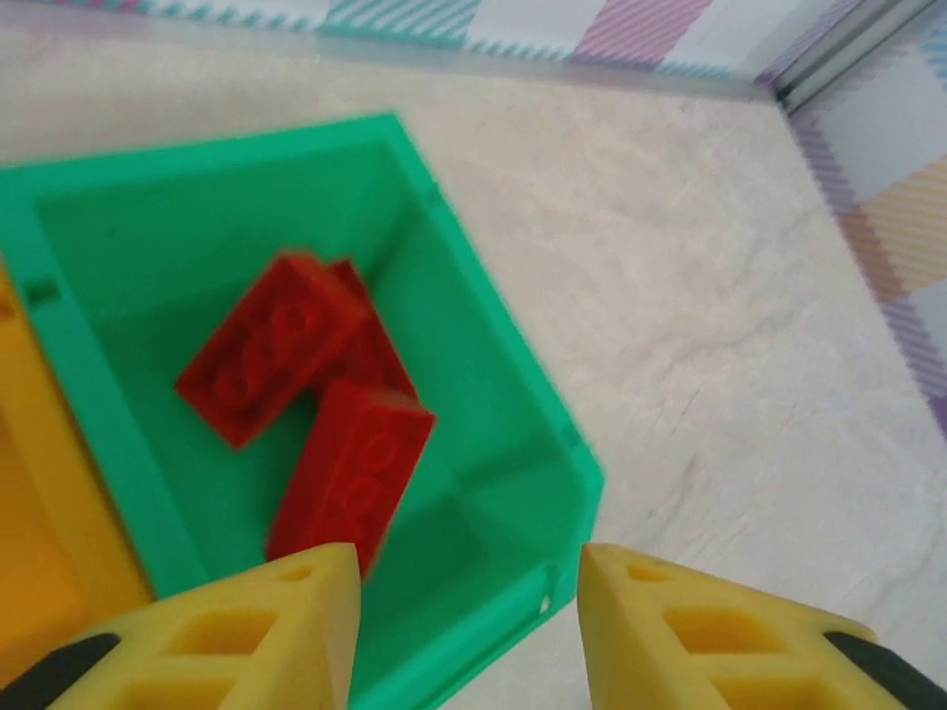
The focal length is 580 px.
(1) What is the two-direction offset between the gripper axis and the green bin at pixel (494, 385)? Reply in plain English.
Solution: The gripper should go 9 millimetres to the right and 20 millimetres down.
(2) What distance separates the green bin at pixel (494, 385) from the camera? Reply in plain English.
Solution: About 192 millimetres.
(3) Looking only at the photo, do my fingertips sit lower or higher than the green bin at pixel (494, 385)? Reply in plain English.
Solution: The fingertips are lower in the photo.
